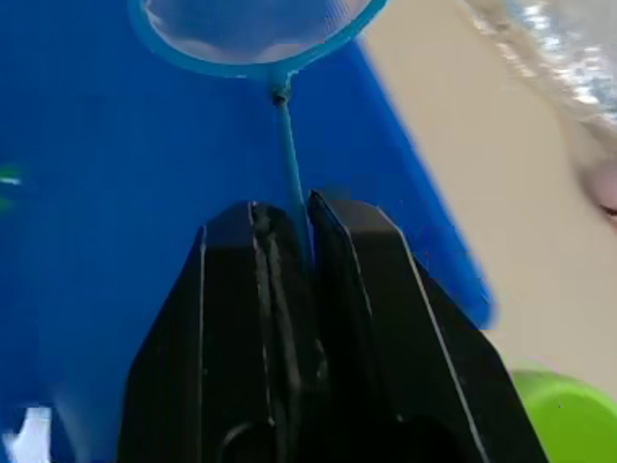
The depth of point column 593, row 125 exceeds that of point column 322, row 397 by 44 cm.
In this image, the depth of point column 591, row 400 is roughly 25 cm.
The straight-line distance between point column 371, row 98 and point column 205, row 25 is 10 cm.
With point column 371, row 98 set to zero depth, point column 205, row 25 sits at -9 cm.
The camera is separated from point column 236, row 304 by 7 cm.
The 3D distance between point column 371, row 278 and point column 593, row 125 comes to 49 cm.
